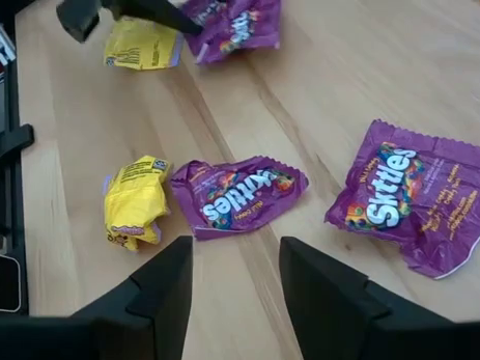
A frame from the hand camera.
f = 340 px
If the small yellow packet at [135, 200] and the purple packet at [420, 197] were accidentally swapped, on which side of the small yellow packet at [135, 200] would the purple packet at [420, 197] then be, right or left?
left

After rotating the frame by 180°, which direction from the small yellow packet at [135, 200], left or right, would you look to find the purple packet at [420, 197]?
left

